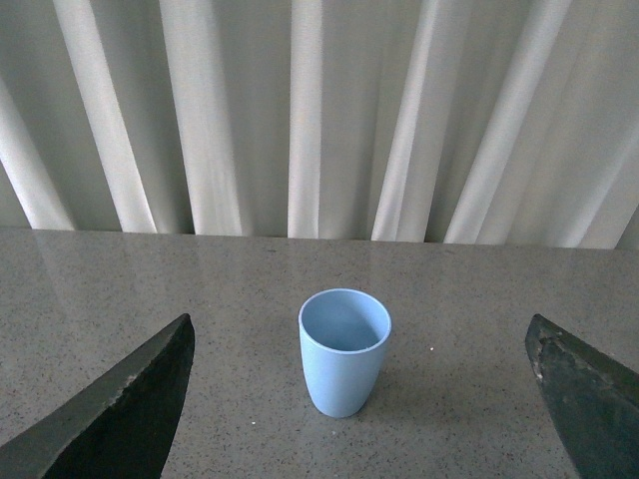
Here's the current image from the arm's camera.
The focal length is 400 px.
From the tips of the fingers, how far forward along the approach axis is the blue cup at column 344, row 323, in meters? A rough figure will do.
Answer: 0.22 meters
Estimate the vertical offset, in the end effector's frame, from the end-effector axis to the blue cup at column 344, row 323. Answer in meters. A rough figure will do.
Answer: down 0.19 meters
